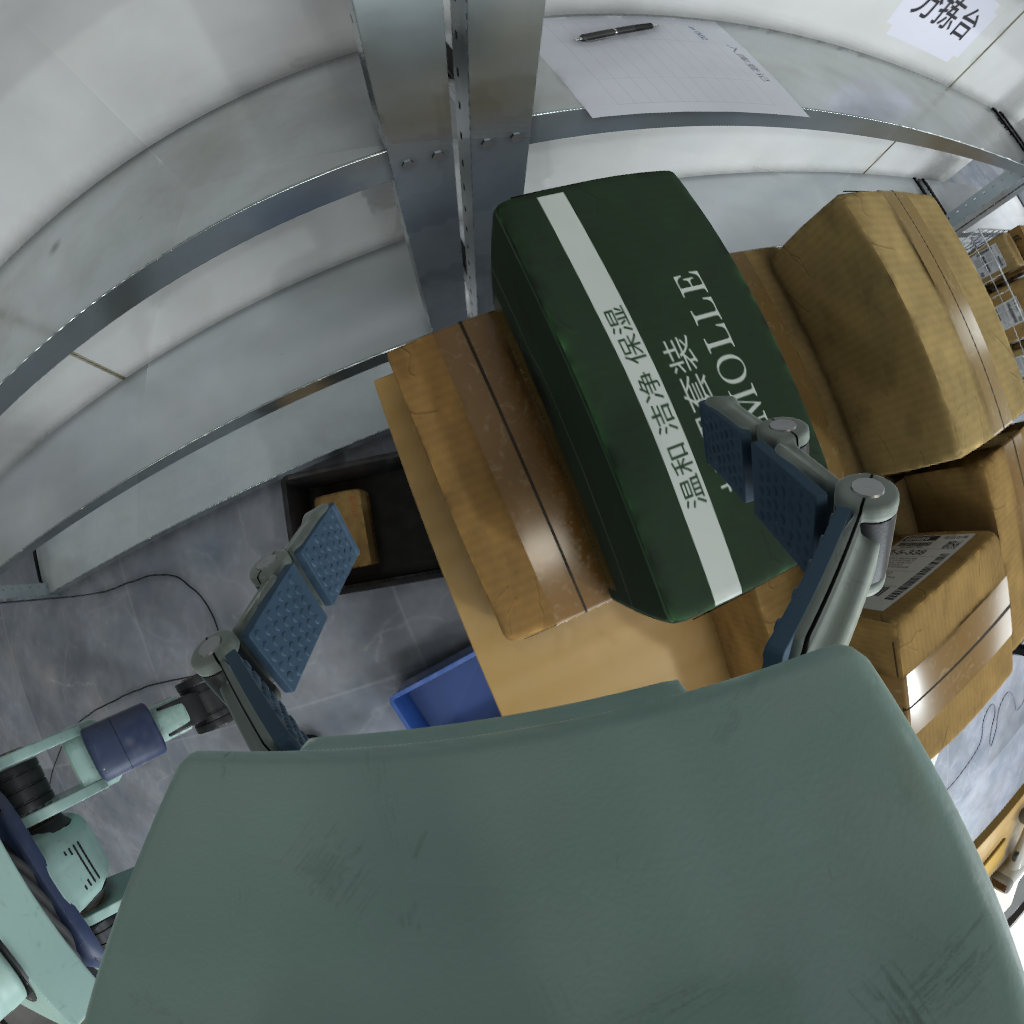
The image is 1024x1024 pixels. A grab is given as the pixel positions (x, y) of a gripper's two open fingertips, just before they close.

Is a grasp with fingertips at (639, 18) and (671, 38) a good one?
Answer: No

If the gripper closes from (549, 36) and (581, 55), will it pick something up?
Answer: No

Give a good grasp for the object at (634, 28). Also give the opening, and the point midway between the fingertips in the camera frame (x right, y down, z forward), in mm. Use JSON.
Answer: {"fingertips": [[602, 25], [630, 44]], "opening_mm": 50, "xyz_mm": [118, -538, 336]}

